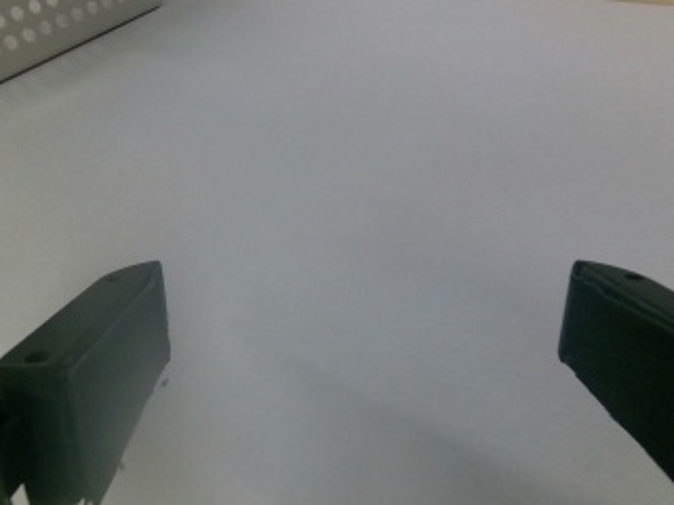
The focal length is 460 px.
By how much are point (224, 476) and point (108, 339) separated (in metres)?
0.088

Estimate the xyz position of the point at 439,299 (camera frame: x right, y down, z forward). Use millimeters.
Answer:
(39, 18, 175)

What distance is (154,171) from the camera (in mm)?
248

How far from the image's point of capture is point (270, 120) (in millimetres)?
271

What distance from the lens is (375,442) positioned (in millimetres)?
142

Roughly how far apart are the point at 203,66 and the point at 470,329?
10.90 inches

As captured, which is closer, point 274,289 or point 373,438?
point 373,438

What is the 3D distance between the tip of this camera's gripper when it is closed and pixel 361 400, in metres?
0.057

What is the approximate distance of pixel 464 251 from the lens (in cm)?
19.0

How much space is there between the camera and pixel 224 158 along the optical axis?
25.0cm

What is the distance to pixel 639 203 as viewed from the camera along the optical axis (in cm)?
20.0

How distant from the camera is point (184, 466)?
142mm

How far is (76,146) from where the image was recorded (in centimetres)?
27.4

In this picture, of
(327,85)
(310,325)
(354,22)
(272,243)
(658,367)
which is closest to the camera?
(658,367)

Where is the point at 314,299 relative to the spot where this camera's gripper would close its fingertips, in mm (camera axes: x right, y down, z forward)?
(-14, 12, 68)

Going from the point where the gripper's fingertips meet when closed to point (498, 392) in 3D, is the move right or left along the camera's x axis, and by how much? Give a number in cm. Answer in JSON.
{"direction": "right", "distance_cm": 4.7}

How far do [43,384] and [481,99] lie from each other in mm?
263

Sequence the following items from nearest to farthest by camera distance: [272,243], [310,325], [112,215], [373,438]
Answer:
[373,438] < [310,325] < [272,243] < [112,215]

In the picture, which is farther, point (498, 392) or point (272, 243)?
point (272, 243)

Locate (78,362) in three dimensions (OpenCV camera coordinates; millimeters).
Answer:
(-35, 15, 61)

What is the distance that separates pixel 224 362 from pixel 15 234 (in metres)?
0.142

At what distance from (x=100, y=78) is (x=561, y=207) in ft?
1.068

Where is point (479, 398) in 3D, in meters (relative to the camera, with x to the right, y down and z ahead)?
(0.046, 0.047, 0.148)

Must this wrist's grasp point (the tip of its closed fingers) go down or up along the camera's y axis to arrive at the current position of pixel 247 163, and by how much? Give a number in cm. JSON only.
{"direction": "up", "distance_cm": 5.5}

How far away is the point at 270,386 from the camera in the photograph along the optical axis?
0.517 ft

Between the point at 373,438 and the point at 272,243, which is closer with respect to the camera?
the point at 373,438

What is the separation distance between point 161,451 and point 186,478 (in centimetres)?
1.3
